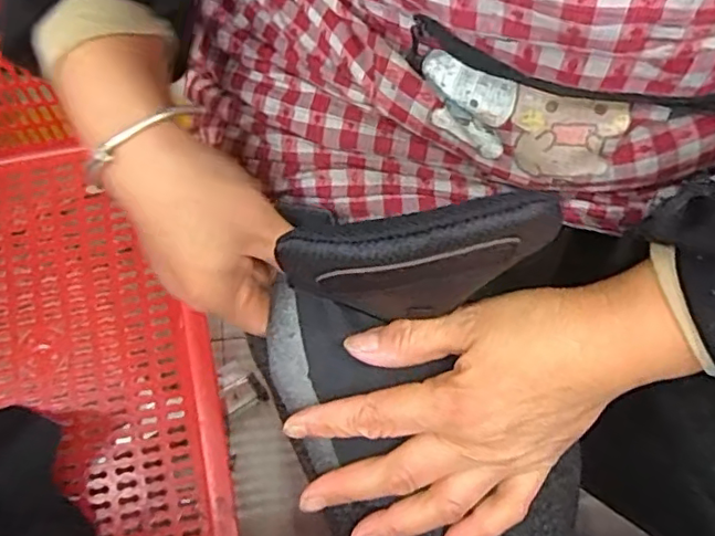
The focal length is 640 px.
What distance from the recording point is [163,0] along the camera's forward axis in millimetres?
283

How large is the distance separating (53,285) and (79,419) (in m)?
0.158

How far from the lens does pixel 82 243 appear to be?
0.726m

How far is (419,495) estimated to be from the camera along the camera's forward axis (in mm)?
312

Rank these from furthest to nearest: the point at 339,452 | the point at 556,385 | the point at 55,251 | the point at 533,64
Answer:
the point at 55,251
the point at 339,452
the point at 556,385
the point at 533,64

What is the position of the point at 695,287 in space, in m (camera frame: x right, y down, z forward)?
(0.134, 0.008, 0.265)

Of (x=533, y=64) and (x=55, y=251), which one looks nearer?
(x=533, y=64)

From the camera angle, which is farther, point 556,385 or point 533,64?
point 556,385

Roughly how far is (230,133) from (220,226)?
8.6 centimetres

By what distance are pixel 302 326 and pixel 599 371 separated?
144mm

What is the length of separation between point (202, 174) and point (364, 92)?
0.094m

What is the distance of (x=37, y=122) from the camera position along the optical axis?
72.2cm

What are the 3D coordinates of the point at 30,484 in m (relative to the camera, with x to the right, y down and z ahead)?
(-0.309, 0.204, 0.577)

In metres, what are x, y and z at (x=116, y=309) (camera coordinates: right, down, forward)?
(-0.276, 0.048, 0.708)

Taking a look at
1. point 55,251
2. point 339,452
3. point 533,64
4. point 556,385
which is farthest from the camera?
point 55,251

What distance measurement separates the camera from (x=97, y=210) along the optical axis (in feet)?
2.419

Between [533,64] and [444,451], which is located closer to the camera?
[533,64]

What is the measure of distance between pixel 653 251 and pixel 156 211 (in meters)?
0.219

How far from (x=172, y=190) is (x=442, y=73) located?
137 mm

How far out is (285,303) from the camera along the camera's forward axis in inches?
13.07

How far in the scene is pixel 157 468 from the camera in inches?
26.04

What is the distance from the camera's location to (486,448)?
30.1 cm

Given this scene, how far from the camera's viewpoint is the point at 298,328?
332 millimetres
